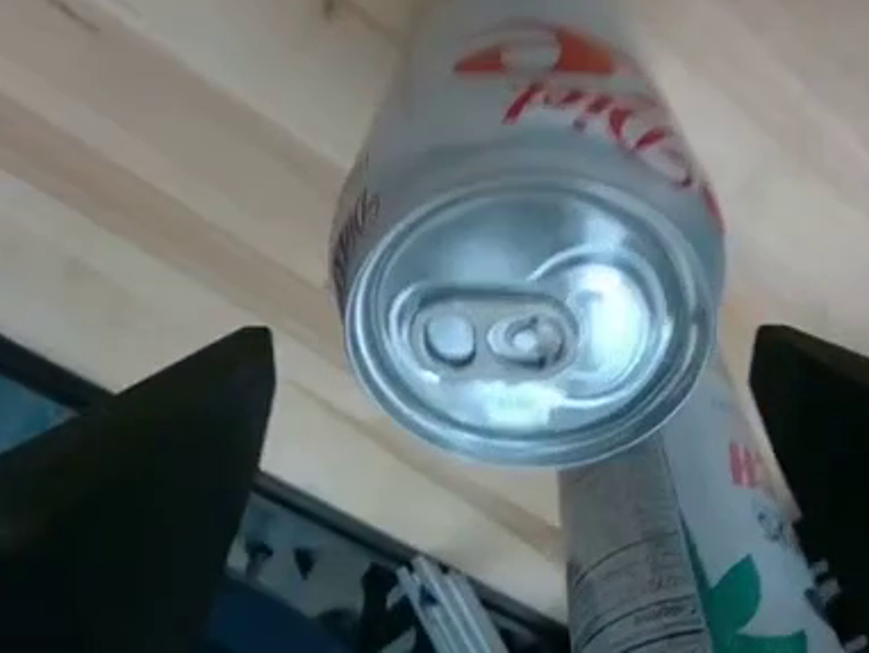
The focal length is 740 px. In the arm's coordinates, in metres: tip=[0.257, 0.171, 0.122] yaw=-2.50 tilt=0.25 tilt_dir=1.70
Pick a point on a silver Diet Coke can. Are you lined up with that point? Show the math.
Silver Diet Coke can: at (528, 255)
Spot straight below the gripper: (531, 362)
Error right in the picture ≈ -0.002 m
Error up in the picture ≈ 0.018 m
Picture right, in the arm's axes = (cos(yaw), sin(yaw)) = (cos(-2.50), sin(-2.50)) = (-0.801, -0.598)
Picture up, in the arm's axes = (-sin(yaw), cos(yaw)) = (0.598, -0.801)
Move = error right · picture right + error up · picture up = -0.002 · (-0.801, -0.598) + 0.018 · (0.598, -0.801) = (0.012, -0.013) m
Goal = tip + move = (0.257, 0.171) + (0.012, -0.013) = (0.269, 0.158) m
Distance to move = √(0.012² + (-0.013)²) = 0.018 m
Lined up (within 0.02 m)? 0.018 < 0.02, so yes
